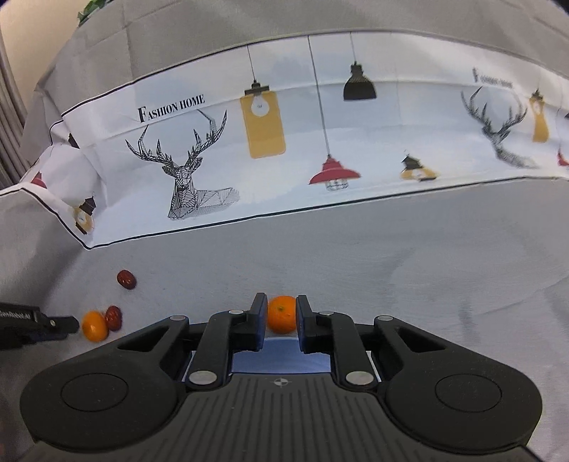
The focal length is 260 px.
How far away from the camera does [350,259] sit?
0.976ft

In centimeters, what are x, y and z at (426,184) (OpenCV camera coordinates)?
(22.3, -8.3, 36.0)

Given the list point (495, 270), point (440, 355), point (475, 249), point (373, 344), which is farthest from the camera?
point (475, 249)

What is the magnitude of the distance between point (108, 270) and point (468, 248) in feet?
1.660

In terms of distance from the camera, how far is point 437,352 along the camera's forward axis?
62 mm

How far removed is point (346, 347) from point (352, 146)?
400 mm

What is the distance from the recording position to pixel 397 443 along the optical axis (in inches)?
1.40

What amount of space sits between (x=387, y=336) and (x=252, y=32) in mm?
451

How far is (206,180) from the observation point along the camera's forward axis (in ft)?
1.440

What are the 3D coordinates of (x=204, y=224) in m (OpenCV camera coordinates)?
(-0.112, -0.021, 0.385)

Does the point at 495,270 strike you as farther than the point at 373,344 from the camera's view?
Yes

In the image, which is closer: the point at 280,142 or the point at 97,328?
the point at 97,328

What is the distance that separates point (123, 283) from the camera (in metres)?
0.312

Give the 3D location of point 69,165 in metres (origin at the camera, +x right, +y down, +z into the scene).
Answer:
(-0.393, -0.137, 0.369)

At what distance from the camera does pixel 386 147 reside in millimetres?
409

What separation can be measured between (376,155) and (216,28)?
346mm

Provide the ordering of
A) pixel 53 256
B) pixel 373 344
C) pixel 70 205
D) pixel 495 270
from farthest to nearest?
pixel 70 205 → pixel 53 256 → pixel 495 270 → pixel 373 344

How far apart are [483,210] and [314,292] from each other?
0.908 feet

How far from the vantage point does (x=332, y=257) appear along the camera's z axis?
30.4 centimetres

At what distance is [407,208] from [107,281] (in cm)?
44.4

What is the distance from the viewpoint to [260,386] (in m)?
0.055

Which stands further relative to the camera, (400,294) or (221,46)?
(221,46)

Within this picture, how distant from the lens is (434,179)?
1.188 ft
